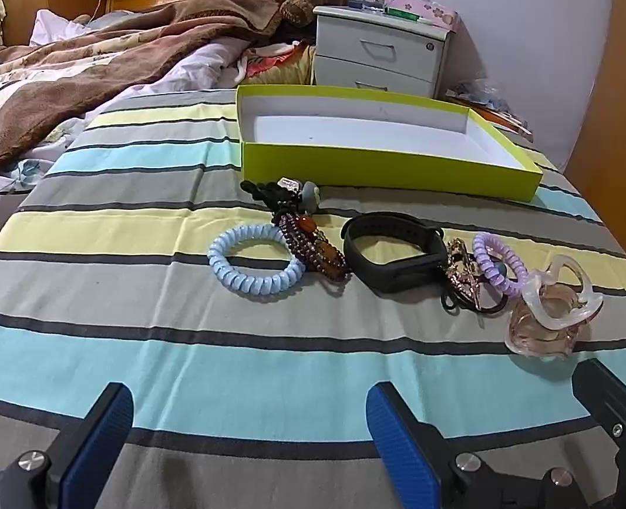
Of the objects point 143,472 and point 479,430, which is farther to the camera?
point 479,430

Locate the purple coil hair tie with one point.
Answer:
(497, 263)

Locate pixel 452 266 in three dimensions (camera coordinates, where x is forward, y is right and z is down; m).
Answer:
(0.209, 0.085, 0.006)

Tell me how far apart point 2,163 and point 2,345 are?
1.347 feet

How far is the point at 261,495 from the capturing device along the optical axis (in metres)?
0.111

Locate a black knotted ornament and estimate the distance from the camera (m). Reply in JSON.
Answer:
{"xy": [283, 192], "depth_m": 0.227}

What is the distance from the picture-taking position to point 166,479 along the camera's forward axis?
0.108 m

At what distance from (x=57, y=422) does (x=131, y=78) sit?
2.566 feet

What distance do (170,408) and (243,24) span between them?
1.125m

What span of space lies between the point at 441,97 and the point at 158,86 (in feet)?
3.370

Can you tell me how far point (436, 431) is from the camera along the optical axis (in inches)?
3.51

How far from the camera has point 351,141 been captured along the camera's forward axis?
329 mm

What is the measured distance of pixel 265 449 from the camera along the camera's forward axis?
0.125 meters

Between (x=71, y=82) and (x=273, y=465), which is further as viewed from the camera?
(x=71, y=82)

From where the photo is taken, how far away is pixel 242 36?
2.943 feet

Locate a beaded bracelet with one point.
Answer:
[315,251]

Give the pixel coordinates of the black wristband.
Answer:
[394, 254]

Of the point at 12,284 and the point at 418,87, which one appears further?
the point at 418,87

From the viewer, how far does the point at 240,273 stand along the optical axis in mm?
182

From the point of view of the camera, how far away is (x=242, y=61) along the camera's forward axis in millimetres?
893

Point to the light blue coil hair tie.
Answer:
(256, 265)

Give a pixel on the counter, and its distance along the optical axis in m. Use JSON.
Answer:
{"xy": [160, 368], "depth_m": 0.144}

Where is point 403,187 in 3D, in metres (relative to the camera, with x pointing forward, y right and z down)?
(0.278, 0.073, -0.053)
